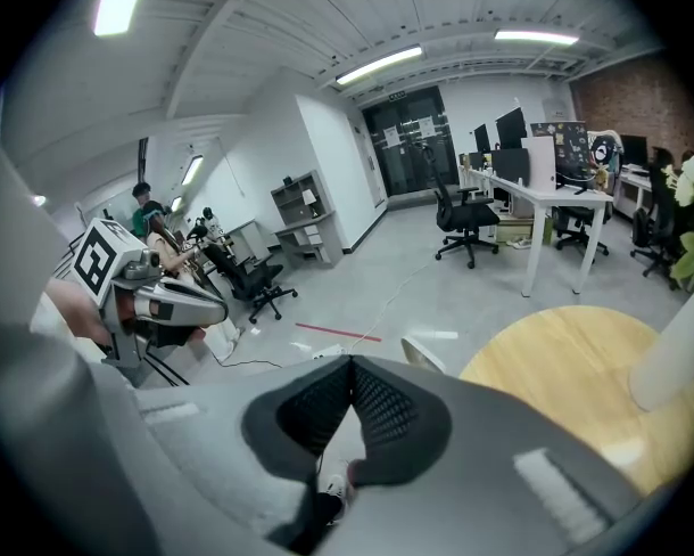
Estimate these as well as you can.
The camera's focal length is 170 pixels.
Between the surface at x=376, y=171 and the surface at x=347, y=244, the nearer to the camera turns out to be the surface at x=347, y=244.
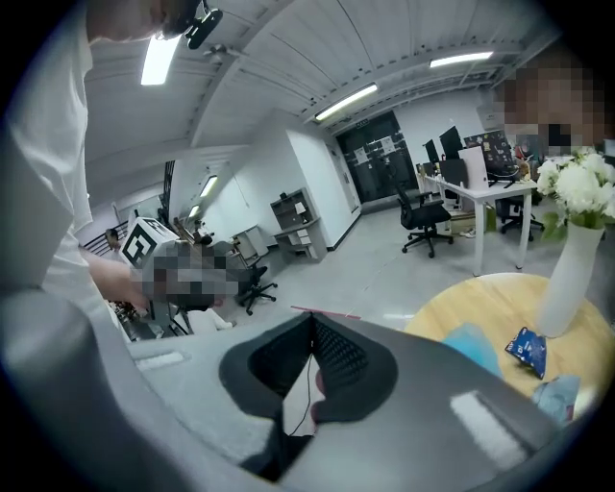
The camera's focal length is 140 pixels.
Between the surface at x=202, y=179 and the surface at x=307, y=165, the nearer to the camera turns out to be the surface at x=307, y=165.
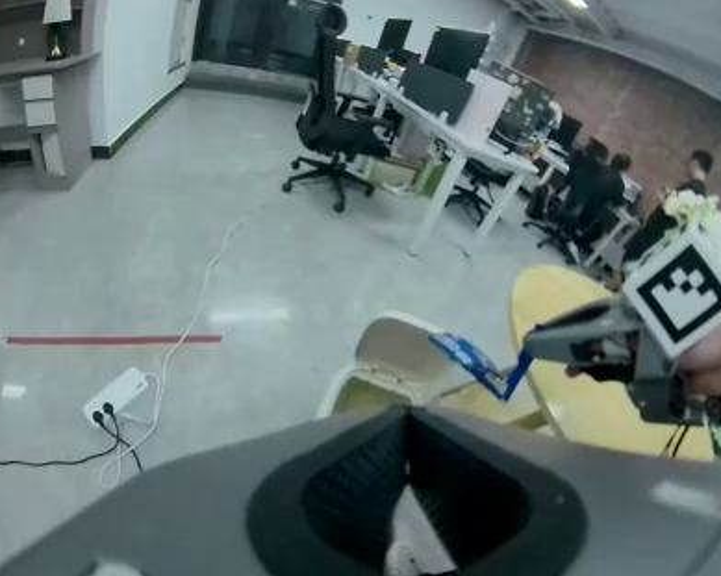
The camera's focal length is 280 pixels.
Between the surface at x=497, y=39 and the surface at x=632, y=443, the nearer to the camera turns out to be the surface at x=632, y=443.
